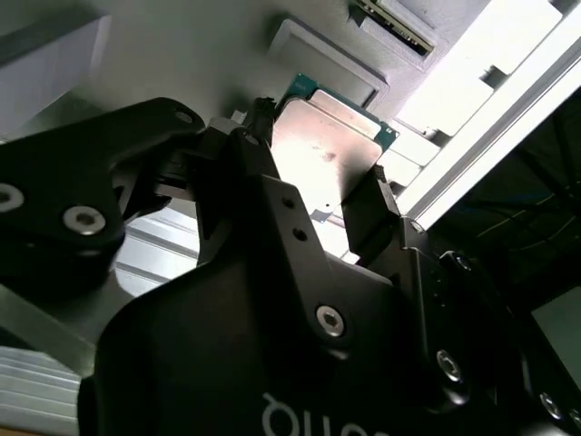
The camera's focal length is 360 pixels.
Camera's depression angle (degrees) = 49
